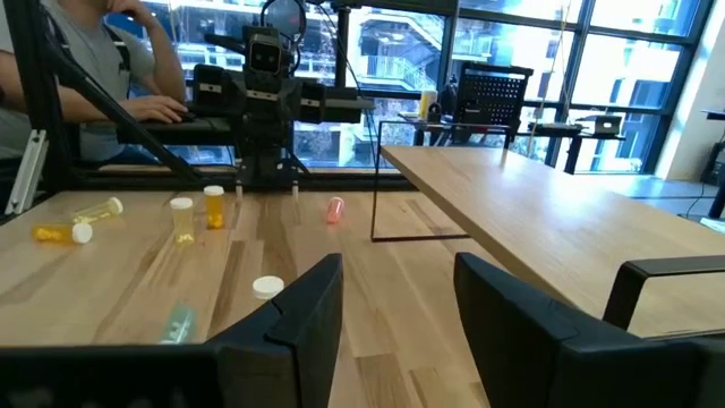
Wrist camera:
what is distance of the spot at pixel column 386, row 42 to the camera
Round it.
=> 339 cm
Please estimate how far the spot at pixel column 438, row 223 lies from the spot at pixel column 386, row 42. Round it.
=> 314 cm
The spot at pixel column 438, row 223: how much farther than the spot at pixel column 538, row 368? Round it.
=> 59 cm
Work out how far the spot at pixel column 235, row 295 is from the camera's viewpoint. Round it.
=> 41 cm
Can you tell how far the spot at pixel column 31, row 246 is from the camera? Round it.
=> 47 cm
